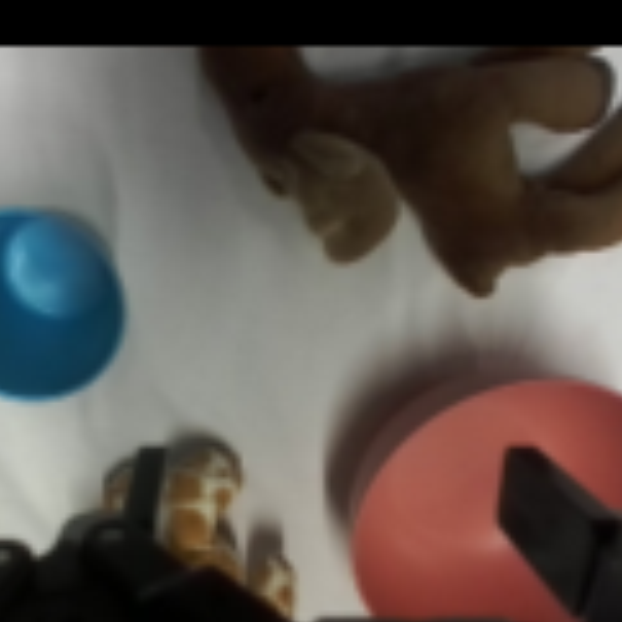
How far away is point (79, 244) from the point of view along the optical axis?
0.31 metres

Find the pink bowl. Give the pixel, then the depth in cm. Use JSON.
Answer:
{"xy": [444, 506], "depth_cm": 38.5}

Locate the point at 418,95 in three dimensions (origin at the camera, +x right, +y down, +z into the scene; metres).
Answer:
(0.043, -0.089, 0.278)

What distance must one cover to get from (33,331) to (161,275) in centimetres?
7.1

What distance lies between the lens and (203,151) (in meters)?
0.31

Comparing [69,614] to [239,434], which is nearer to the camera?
[69,614]

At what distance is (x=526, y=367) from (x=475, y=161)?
142 mm

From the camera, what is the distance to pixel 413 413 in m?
0.33

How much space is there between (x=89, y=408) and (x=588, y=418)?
0.27 metres

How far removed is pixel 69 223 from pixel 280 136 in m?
0.12

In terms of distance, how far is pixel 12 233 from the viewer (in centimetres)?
29.9

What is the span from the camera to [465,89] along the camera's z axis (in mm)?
276

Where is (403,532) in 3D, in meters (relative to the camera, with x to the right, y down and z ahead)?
(0.056, 0.136, 0.380)

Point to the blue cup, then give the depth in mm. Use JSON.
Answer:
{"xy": [23, 305], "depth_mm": 309}

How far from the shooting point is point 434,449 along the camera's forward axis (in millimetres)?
373

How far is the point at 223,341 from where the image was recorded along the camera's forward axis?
0.34m

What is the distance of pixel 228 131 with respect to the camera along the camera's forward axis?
0.31 m

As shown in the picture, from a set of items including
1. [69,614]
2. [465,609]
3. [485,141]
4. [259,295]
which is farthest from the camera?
[465,609]

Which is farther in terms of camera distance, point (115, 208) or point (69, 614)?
point (115, 208)
